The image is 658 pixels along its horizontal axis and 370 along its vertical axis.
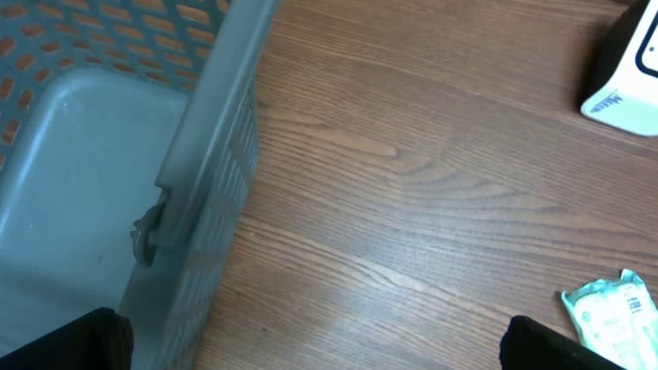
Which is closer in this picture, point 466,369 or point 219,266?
point 219,266

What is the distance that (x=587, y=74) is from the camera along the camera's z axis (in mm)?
445

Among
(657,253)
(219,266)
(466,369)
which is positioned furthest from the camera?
(657,253)

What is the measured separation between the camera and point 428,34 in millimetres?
449

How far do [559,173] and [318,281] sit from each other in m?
0.277

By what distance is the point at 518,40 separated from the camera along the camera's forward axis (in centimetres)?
45.1

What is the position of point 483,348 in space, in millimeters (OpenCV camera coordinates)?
(150, 160, 384)

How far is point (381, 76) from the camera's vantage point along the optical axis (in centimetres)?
43.7

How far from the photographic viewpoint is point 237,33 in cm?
16.4

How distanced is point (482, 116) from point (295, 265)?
0.254 m

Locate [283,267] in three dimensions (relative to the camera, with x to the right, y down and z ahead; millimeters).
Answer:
(-46, 83, 392)

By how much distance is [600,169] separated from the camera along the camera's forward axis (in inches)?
16.72

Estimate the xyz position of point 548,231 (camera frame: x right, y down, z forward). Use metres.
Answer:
(0.225, 0.048, 0.409)

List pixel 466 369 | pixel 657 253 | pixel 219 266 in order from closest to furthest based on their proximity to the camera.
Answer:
1. pixel 219 266
2. pixel 466 369
3. pixel 657 253

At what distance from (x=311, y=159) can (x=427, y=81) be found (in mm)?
154

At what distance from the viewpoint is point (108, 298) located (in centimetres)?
35.9

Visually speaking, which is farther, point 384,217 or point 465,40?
point 465,40

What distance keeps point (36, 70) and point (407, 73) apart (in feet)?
1.222

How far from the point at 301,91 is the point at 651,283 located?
408 millimetres

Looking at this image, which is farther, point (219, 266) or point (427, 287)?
point (427, 287)

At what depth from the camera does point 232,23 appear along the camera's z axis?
0.165 metres

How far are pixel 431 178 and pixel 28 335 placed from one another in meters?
0.420

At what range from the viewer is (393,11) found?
45.3 centimetres
